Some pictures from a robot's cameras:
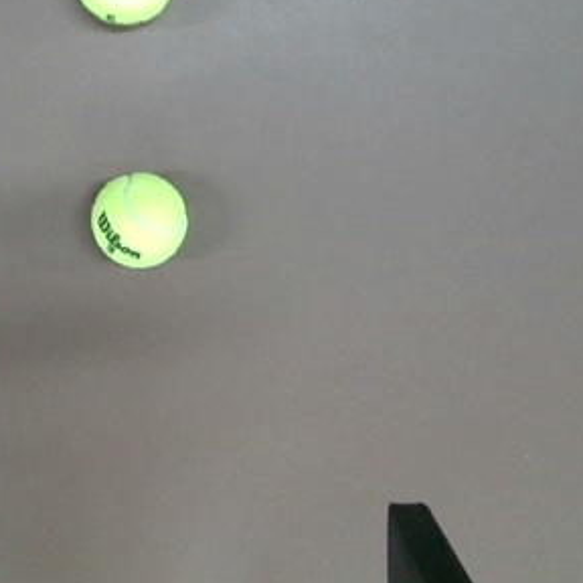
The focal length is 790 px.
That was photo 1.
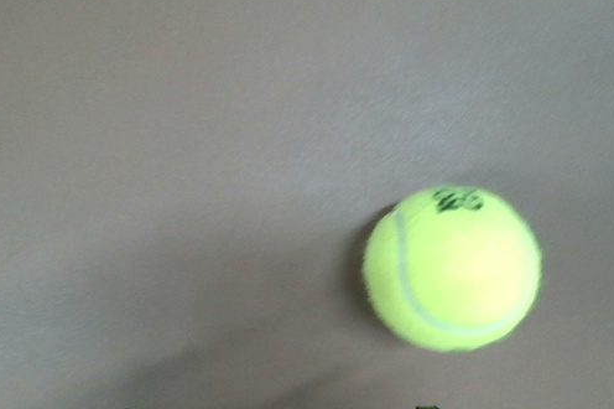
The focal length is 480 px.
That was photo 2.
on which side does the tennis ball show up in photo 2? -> Right.
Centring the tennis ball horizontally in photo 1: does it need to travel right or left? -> Right.
